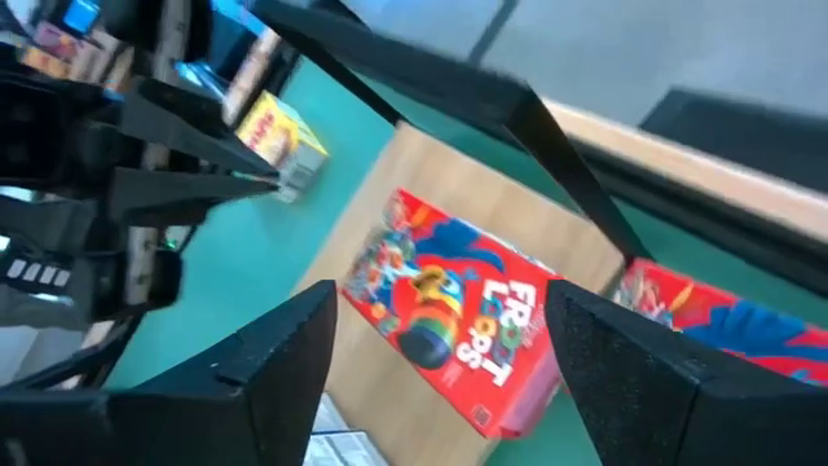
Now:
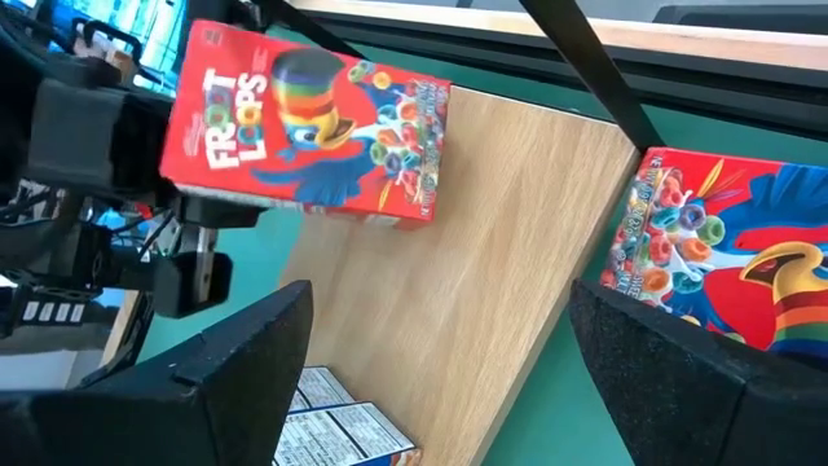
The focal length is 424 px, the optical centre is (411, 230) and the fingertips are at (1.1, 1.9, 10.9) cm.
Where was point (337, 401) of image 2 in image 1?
[335, 428]
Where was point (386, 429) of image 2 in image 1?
[373, 458]
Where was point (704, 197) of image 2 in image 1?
[674, 313]
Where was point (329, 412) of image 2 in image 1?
[328, 437]
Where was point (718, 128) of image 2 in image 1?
[690, 244]
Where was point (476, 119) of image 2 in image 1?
[493, 197]
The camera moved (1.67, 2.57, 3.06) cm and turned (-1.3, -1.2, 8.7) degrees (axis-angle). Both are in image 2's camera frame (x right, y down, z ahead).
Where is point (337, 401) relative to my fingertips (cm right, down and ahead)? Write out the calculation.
Match in image 1: (335, 428)
Lens distortion: small
Without the rotation = (335, 428) rotated by (1.3, 1.2, -8.7) degrees = (374, 424)
Shift in x = 374 − 337 = 37 px
Pixels from centre = 374 − 411 = -37 px
Depth = (focal length × move right − pixels from centre × move ahead) / shift = (424 × 1.67 − (-37) × 3.06) / 37 = (708.08 − (-113.22)) / 37 = 821.3 / 37 = 22.2 cm
Right of the camera = (x − centre x) × depth / focal length = (337 − 411) × 22.2 / 424 = -3.9 cm
Down from the camera = (y − centre y) × depth / focal length = (401 − 230) × 22.2 / 424 = 9.0 cm
From the fingertips = (right, down, depth) − fingertips = (-3.9, 9.0, 22.2) − (1.1, 1.9, 10.9) = (-5.0, 7.1, 11.3) cm
Is that point where the fingertips would close? no
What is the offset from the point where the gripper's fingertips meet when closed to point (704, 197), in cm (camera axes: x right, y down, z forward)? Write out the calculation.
Match in image 1: (674, 313)
Lens distortion: small
Without the rotation = (674, 313) rotated by (1.3, 1.2, -8.7) degrees = (695, 262)
Shift in y = 262 − 197 = 65 px
Pixels from centre = 262 − 230 = 32 px
Depth = (focal length × move down − pixels from centre × move ahead) / shift = (424 × 2.57 − 32 × 3.06) / 65 = (1089.68 − 97.92) / 65 = 991.76 / 65 = 15.3 cm
Right of the camera = (x − centre x) × depth / focal length = (704 − 411) × 15.3 / 424 = 10.6 cm
Down from the camera = (y − centre y) × depth / focal length = (197 − 230) × 15.3 / 424 = -1.2 cm
From the fingertips = (right, down, depth) − fingertips = (10.6, -1.2, 15.3) − (1.1, 1.9, 10.9) = (9.5, -3.1, 4.4) cm
Is that point where the fingertips would close? no
